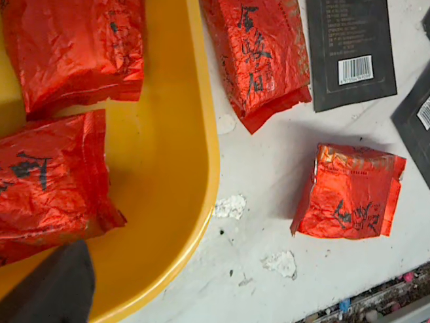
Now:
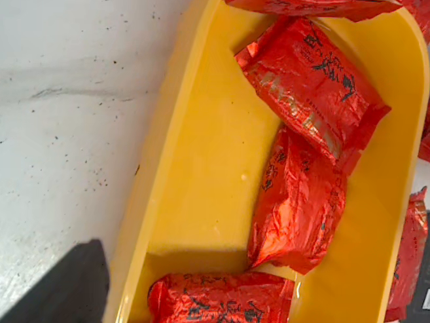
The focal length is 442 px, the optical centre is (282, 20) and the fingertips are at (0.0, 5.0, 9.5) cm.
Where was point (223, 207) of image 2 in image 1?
out of view
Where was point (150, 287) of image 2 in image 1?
out of view
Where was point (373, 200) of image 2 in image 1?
out of view
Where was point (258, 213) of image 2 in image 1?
[10, 46]
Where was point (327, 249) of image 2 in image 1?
[142, 55]
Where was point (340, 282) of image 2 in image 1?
[170, 85]
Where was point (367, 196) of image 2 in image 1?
out of view
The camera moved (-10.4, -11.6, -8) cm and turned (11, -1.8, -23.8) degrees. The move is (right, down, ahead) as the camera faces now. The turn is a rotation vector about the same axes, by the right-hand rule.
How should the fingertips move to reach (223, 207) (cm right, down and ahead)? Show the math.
In image 1: out of view, so can't triangulate
Depth ≈ 27.8 cm
Right of the camera ≈ -3.7 cm
Down from the camera ≈ 11.0 cm
From the fingertips = (right, down, depth) − fingertips = (-3.7, 11.0, 27.8) − (0.0, 5.0, 9.5) = (-3.7, 6.0, 18.3) cm
Is that point where the fingertips would close? no
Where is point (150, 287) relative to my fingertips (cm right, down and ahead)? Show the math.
In image 1: out of view, so can't triangulate
Depth ≈ 23.9 cm
Right of the camera ≈ -7.1 cm
Down from the camera ≈ 13.5 cm
From the fingertips = (right, down, depth) − fingertips = (-7.1, 13.5, 23.9) − (0.0, 5.0, 9.5) = (-7.1, 8.5, 14.4) cm
Is that point where the fingertips would close? no
